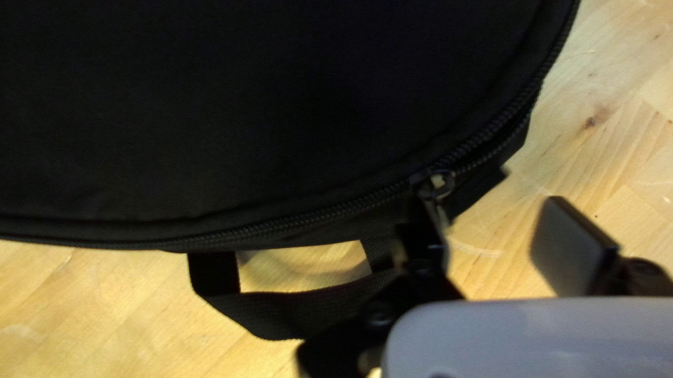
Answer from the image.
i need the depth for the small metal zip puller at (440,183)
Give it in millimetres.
about 124 millimetres
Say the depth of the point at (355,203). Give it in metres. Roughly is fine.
about 0.13 metres
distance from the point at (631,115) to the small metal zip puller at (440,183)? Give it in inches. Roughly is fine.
about 6 inches
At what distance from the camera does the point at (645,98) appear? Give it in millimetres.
about 195 millimetres
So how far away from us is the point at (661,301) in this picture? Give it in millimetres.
about 80 millimetres
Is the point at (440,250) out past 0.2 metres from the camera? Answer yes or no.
no
